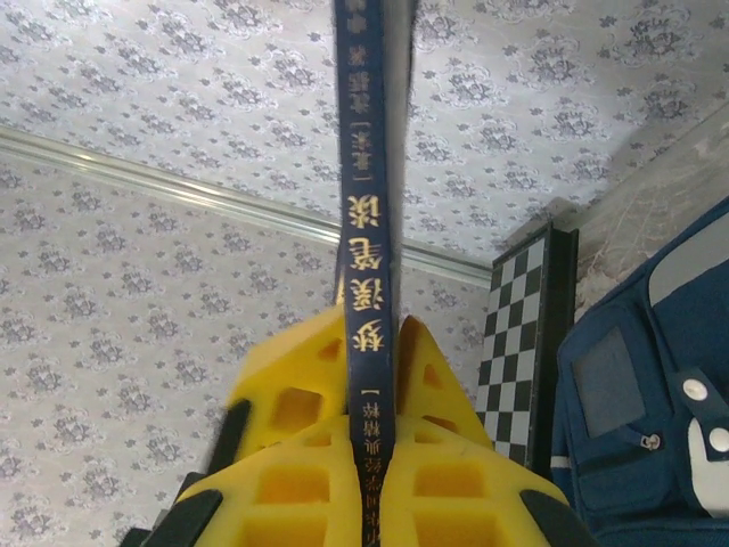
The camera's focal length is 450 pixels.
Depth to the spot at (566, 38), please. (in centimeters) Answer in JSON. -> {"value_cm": 41.9}
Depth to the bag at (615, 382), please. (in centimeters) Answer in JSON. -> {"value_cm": 38.6}
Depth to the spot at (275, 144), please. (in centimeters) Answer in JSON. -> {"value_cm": 64.7}
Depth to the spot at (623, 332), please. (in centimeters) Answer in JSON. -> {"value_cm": 38.3}
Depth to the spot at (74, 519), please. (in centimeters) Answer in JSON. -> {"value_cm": 58.5}
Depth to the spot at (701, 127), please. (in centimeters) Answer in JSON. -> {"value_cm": 45.0}
